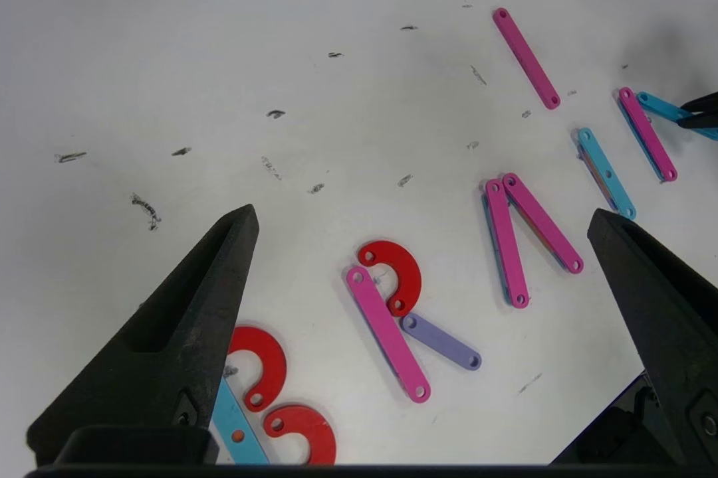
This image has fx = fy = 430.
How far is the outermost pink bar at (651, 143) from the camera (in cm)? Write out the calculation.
True span ≈ 12.9 cm
Edge pixels: (621, 89), (672, 181)
Span in the image = sqrt((672 - 621)^2 + (181 - 89)^2) = 105 px
Distance = focal length * true span / span in the image = 430 * 12.9 / 105 = 52.8 cm
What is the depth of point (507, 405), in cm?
40.8
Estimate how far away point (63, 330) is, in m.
0.303
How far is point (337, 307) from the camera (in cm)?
37.0
